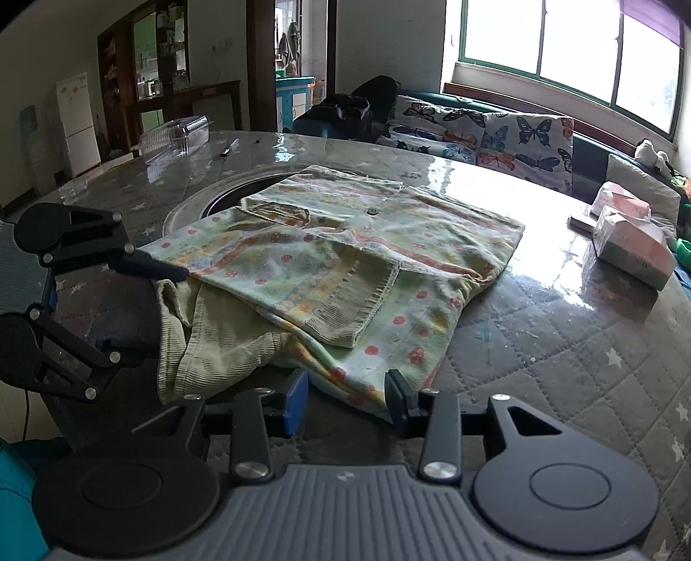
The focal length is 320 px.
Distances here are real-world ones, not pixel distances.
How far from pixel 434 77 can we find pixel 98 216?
2.197 m

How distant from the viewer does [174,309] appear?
207mm

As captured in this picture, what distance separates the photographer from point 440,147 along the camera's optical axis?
1.586 m

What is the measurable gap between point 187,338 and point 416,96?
2105 millimetres

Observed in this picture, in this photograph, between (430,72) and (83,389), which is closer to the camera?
(83,389)

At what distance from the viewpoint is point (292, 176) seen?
0.459m

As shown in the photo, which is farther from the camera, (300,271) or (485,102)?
(485,102)

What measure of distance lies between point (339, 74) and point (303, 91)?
5.038 feet

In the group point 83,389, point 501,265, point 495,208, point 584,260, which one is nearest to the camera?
point 83,389

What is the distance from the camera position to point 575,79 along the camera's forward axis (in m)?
1.635

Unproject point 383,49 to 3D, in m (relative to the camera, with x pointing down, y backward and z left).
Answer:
(-1.691, -1.676, -0.259)

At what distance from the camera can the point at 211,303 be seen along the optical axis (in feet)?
0.733

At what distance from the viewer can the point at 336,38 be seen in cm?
174.5

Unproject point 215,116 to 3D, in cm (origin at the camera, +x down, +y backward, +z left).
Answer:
(-173.8, -252.0, 122.8)

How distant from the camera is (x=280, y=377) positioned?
19.4 cm

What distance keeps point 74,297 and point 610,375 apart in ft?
1.660

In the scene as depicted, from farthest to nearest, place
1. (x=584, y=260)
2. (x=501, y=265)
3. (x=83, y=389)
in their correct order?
(x=584, y=260), (x=501, y=265), (x=83, y=389)

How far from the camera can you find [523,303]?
0.835 ft

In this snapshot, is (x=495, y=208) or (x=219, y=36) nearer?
(x=495, y=208)

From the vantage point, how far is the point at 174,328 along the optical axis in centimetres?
19.0

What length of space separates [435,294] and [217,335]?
0.161 metres

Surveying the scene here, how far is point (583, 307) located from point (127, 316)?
1.393 ft

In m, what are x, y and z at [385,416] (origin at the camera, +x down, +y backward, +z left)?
(0.065, -0.171, -0.023)
